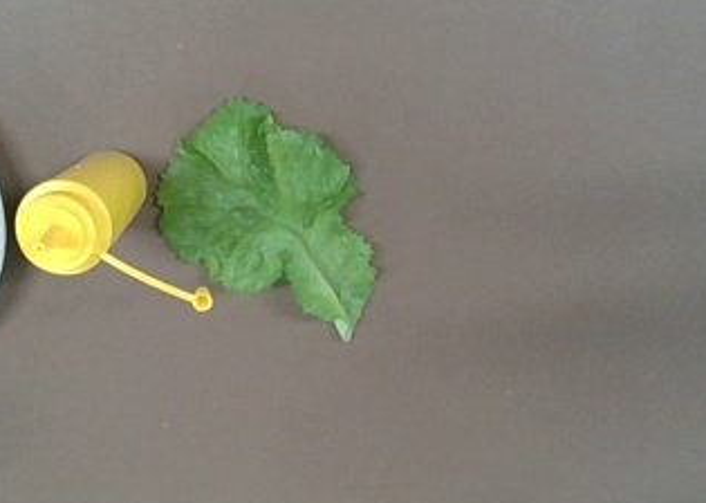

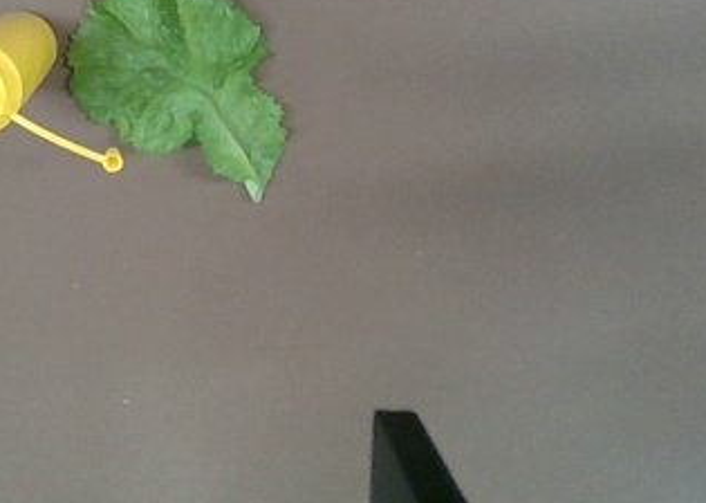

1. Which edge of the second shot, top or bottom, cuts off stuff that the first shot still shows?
Top
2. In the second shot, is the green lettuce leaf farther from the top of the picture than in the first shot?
No
